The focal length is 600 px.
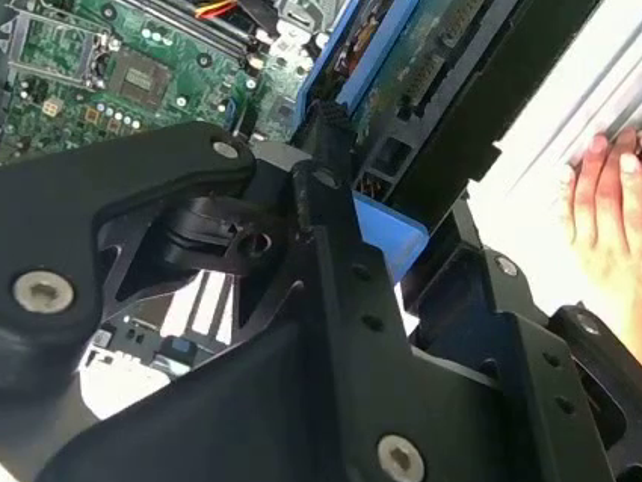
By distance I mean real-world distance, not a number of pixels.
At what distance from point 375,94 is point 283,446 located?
9.0cm

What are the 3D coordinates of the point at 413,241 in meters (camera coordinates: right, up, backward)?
(0.020, 0.000, -0.127)

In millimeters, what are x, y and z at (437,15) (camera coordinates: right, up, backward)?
(23, 44, -114)

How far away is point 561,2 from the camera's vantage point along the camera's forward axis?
0.098 m

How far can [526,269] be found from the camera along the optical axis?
56.2 cm

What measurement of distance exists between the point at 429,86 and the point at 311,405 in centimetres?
6.8

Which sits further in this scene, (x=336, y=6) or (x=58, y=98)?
(x=58, y=98)

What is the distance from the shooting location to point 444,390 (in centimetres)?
8.4

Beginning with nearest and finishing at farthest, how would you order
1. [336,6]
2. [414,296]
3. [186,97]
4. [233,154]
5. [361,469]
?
[361,469] < [233,154] < [414,296] < [336,6] < [186,97]

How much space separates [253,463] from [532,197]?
0.496 metres

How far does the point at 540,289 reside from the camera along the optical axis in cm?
57.6

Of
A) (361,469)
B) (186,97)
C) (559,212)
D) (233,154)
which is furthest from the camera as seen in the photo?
(559,212)

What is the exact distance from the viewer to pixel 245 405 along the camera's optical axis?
7.1 cm

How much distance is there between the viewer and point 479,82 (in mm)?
109

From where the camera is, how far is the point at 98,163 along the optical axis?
0.288ft

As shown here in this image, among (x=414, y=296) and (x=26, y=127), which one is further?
(x=26, y=127)

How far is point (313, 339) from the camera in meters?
0.079

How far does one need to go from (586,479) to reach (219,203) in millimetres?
68

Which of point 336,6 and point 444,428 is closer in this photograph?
point 444,428

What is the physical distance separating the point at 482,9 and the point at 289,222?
0.052 m

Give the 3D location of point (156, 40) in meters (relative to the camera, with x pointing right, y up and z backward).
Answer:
(-0.120, 0.147, -0.432)

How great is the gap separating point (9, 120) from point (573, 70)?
1.472 ft

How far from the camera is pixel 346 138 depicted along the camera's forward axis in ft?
0.444
